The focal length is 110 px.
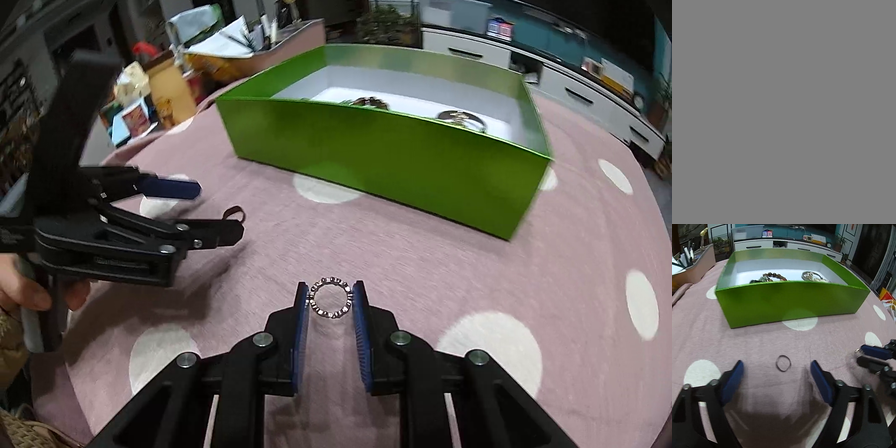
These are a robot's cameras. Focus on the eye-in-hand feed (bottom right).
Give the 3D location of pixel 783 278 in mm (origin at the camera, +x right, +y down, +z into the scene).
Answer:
(0, -144, 240)

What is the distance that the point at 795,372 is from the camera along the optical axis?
133mm

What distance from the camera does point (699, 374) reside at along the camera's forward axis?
107 millimetres

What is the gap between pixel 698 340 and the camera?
0.13m

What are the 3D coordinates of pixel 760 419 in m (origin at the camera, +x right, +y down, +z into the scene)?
(-0.026, 0.100, 0.095)

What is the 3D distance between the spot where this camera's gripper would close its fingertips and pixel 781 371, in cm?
1.6

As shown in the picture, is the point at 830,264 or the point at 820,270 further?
the point at 820,270

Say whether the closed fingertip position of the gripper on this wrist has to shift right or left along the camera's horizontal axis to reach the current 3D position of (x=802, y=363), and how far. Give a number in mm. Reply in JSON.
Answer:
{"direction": "right", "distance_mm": 35}

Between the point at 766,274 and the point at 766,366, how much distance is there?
0.23m

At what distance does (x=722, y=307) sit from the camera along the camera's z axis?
0.11m

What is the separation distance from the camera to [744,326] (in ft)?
0.52

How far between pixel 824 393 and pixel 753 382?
0.08m

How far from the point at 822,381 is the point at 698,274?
1.358 feet

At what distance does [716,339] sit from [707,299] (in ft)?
0.40

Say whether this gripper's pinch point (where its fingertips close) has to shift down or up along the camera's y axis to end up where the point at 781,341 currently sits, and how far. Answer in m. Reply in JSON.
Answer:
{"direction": "up", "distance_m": 0.023}

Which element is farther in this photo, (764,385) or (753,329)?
(753,329)

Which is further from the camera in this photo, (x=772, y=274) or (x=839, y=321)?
(x=772, y=274)

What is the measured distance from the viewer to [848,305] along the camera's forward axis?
0.18 m

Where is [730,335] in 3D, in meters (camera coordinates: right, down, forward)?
(-0.081, 0.000, 0.148)

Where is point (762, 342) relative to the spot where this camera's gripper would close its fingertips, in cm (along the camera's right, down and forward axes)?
(-2.1, -2.2, 1.9)

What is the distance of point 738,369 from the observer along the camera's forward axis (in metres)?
0.09

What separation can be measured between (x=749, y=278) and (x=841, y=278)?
9.71 inches

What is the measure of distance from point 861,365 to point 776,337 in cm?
13.6

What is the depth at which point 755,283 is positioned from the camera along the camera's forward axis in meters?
0.10

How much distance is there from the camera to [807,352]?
0.15 meters

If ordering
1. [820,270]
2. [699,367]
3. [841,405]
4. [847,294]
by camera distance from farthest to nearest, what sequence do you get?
[820,270] → [847,294] → [699,367] → [841,405]

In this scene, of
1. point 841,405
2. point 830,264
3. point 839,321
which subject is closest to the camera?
point 841,405
